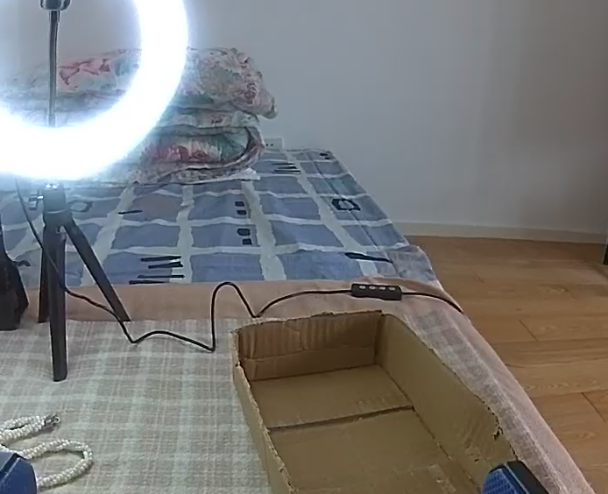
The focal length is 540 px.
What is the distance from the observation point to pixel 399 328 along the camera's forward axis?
0.531 m

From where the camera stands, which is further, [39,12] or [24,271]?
[39,12]

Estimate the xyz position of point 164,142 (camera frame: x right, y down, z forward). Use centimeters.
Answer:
(-32.8, -25.4, 124.4)

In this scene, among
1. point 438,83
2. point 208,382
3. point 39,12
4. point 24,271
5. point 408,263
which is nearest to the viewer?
point 208,382

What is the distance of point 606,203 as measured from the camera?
78.85 inches

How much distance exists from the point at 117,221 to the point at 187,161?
12.59 inches

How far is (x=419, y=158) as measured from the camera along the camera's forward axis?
185.7cm

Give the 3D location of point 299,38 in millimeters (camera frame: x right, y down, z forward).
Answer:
(-5, -677, 1659)

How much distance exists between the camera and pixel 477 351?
60.5cm

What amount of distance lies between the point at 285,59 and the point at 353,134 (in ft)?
1.112

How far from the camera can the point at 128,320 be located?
625mm

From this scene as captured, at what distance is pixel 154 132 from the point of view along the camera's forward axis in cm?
123.7

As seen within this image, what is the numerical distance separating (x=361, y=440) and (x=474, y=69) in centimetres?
162.7

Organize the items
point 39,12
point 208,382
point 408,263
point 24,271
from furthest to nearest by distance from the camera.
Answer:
point 39,12 > point 408,263 > point 24,271 > point 208,382

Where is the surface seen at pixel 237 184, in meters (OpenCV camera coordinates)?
(-0.156, -0.150, 1.282)

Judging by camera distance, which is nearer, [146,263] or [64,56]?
[146,263]

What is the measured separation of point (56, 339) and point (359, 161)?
1.446 metres

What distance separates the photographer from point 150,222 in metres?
1.010

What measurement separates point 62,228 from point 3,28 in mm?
1228

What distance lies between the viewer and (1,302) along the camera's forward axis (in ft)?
1.871

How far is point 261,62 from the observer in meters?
1.671

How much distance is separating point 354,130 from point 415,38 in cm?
38.8

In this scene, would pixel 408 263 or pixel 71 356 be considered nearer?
pixel 71 356
